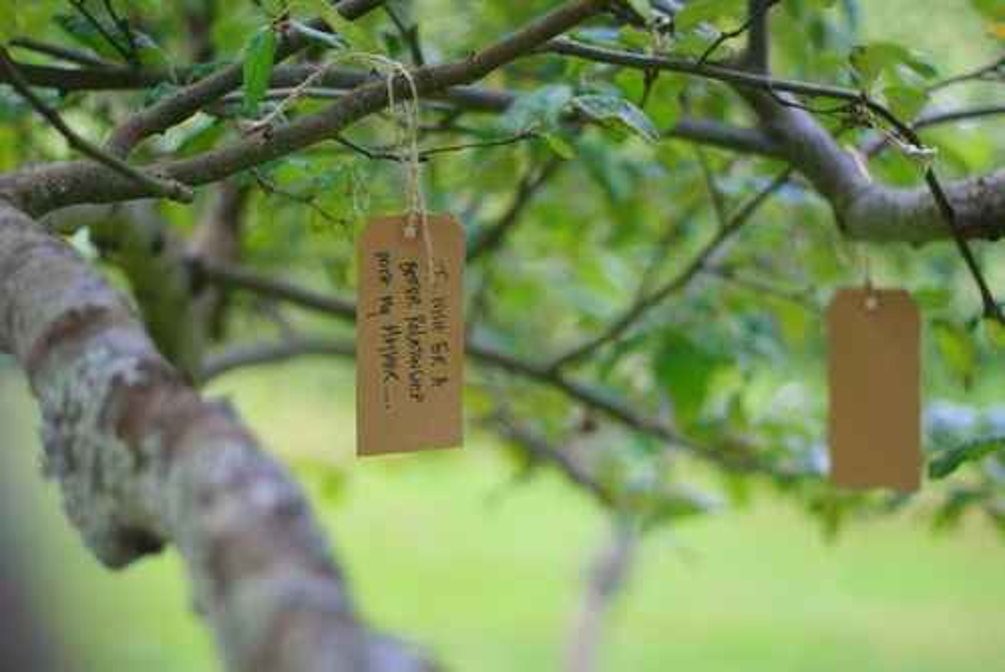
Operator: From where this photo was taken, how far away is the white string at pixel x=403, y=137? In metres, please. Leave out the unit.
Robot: 0.970
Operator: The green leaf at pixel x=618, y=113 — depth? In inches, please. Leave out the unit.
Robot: 38.7
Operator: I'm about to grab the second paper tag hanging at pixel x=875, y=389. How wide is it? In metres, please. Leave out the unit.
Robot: 0.046
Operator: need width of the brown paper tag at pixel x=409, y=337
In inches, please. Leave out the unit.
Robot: 1.9
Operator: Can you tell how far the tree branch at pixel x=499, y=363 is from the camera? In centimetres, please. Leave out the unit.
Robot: 153.3
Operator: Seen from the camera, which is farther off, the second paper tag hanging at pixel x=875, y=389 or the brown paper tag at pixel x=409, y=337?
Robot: second paper tag hanging
